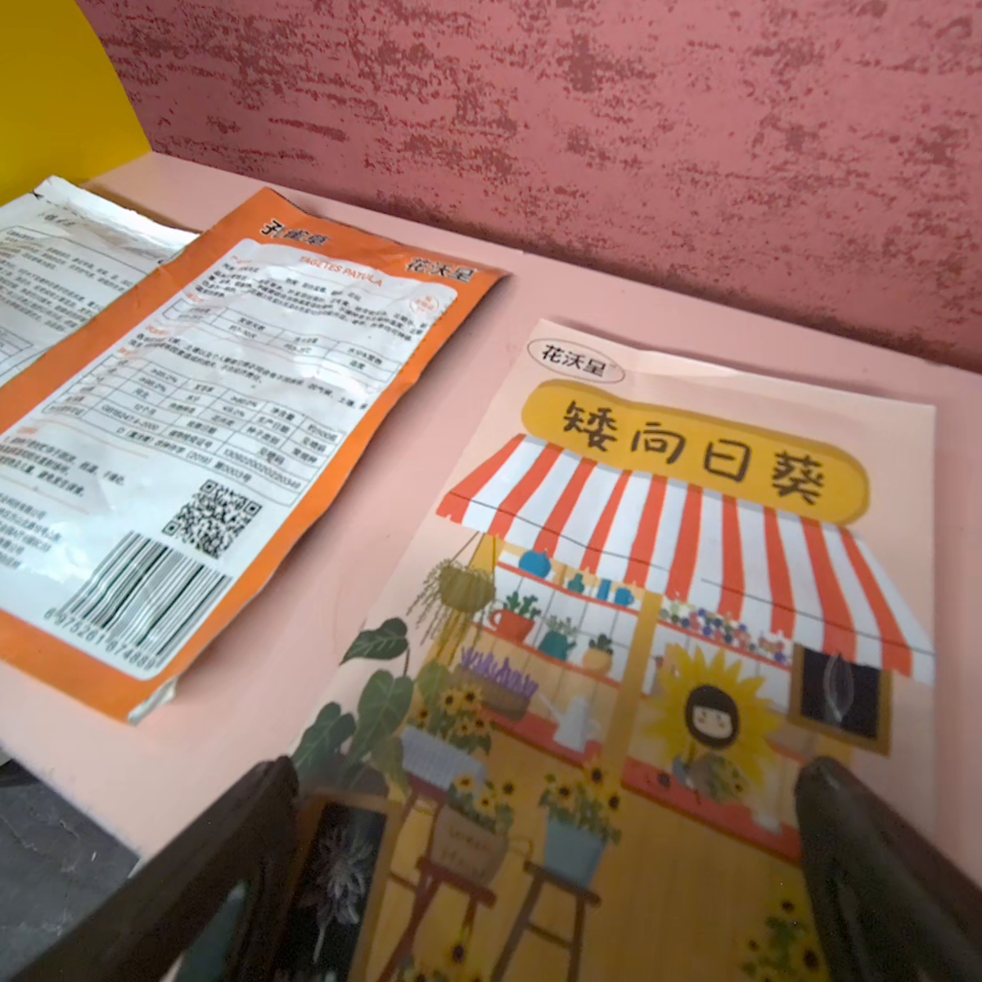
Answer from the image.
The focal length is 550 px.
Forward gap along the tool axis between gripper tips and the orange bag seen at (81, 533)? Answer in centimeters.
Roughly 4.9 cm.
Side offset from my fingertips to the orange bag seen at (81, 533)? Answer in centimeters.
Left: 11.0 cm.
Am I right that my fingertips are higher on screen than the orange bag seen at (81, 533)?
No.
